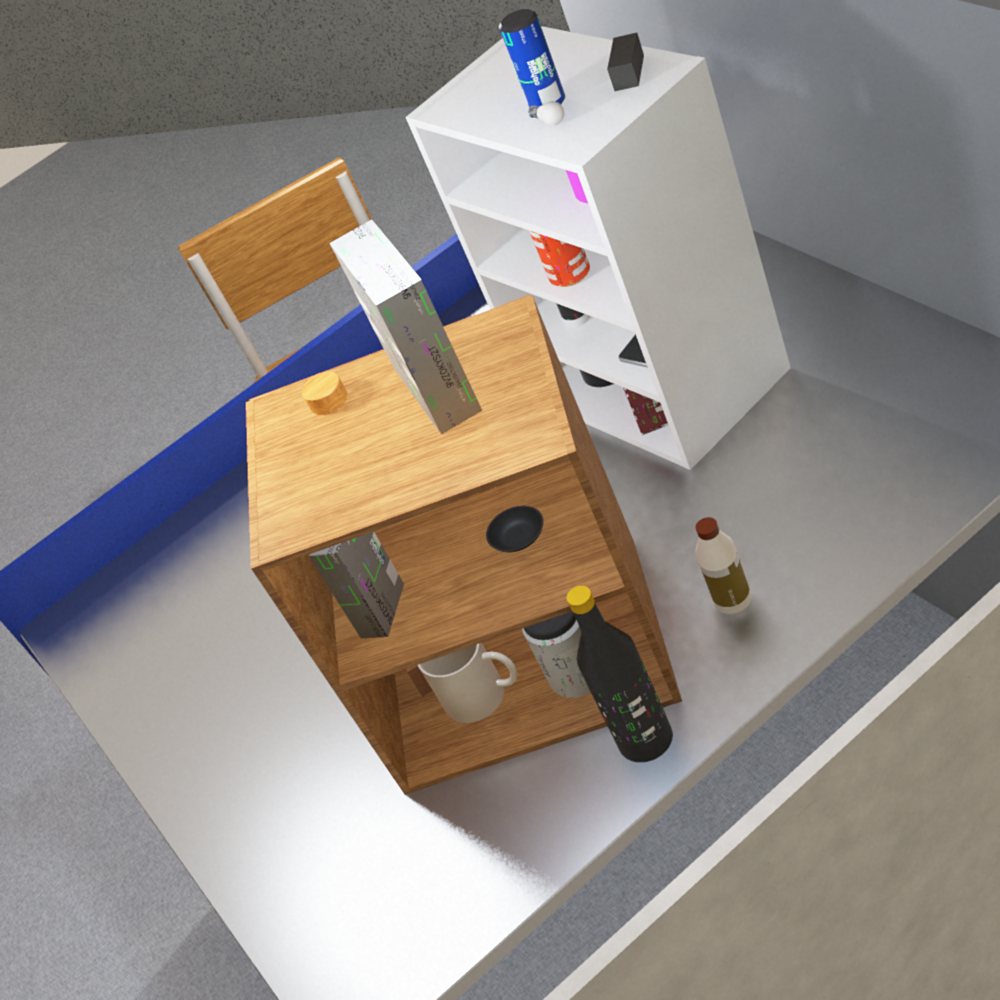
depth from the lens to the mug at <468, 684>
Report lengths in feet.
About 6.8ft.
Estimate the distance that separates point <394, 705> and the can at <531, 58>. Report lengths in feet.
~3.0ft
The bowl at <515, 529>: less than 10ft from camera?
Yes
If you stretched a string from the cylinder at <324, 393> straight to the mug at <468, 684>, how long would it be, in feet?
I'd say 1.5ft.
